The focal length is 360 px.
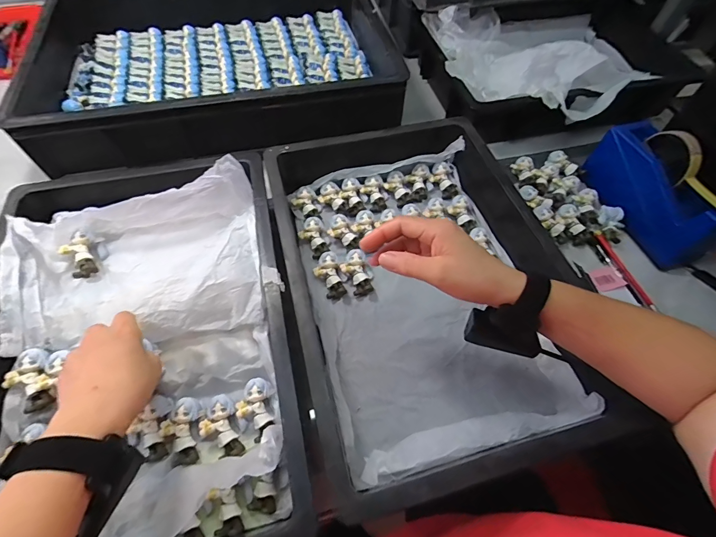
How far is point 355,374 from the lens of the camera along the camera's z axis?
1.426 feet

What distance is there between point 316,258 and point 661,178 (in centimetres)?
47.0

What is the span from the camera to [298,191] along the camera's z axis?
563 mm

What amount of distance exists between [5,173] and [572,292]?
916 millimetres

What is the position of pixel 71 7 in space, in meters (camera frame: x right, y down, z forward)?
(-0.551, -0.502, 0.686)

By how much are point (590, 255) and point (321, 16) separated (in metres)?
0.724

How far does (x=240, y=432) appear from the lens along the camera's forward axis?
394 mm

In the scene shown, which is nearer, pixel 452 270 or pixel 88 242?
pixel 452 270

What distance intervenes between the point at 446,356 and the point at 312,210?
28.3 cm

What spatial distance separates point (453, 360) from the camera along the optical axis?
0.443 m

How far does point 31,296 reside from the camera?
1.328 ft

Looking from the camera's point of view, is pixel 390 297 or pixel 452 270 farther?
pixel 390 297

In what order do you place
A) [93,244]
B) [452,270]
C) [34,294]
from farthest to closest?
[93,244], [34,294], [452,270]

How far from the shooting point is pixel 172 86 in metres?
0.650

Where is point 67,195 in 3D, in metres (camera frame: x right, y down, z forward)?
(-0.391, -0.098, 0.488)

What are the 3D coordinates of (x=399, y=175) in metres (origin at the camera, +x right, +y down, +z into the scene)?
(0.066, -0.151, 0.584)

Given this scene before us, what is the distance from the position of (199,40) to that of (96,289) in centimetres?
57.7

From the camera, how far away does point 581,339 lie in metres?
0.316

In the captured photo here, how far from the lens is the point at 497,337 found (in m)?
0.353

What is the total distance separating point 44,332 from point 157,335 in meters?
0.120

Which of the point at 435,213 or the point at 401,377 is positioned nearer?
the point at 401,377

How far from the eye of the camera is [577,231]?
0.517m

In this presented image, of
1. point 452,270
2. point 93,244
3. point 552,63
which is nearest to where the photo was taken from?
point 452,270
